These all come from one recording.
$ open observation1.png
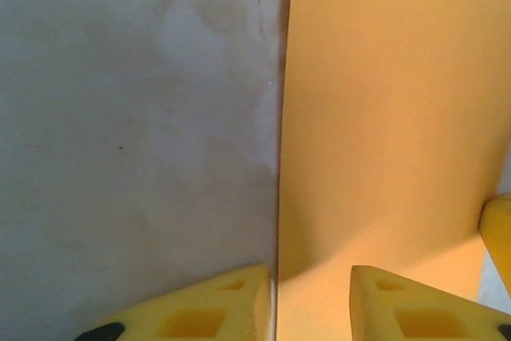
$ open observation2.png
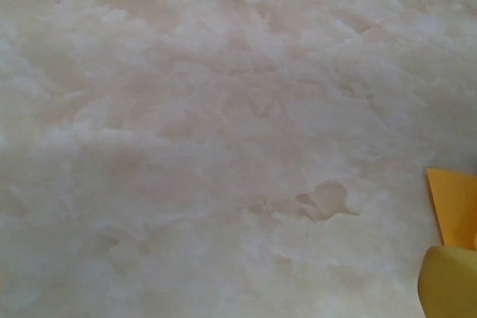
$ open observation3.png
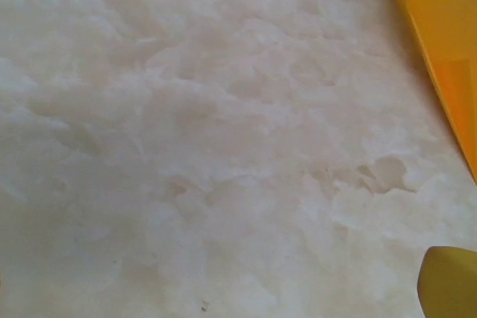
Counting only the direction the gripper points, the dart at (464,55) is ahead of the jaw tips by 0.24 metres.
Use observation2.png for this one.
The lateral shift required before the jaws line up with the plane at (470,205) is 0.19 metres right.
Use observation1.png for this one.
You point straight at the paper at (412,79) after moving 0.03 metres right and 0.04 metres up.
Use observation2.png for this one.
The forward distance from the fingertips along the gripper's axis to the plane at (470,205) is 0.18 metres.
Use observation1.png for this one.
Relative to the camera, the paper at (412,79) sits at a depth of 0.11 metres.
